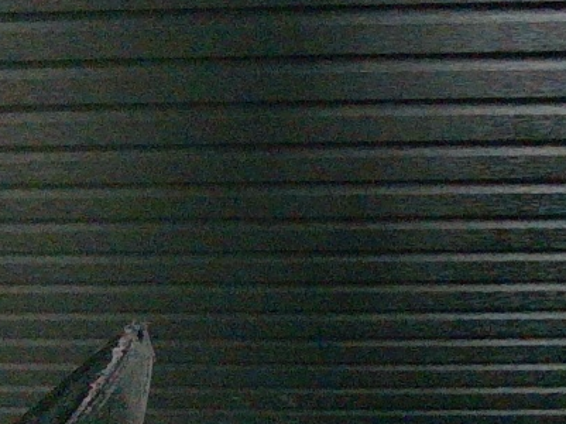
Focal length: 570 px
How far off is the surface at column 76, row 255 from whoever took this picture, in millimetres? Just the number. 339
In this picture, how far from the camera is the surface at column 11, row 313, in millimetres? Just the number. 364
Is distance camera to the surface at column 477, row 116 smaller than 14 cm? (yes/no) No.
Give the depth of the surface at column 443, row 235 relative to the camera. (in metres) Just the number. 0.310
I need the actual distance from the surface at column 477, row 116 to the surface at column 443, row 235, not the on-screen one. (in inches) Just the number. 2.8
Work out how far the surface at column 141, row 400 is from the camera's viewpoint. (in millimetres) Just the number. 97
